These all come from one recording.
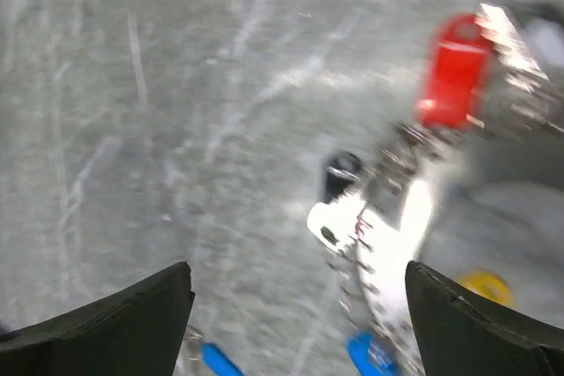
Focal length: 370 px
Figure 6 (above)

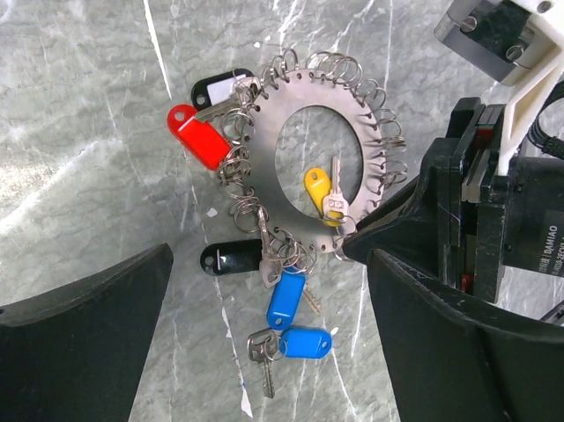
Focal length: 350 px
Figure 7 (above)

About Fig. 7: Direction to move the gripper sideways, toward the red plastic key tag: left.
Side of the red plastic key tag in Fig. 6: right.
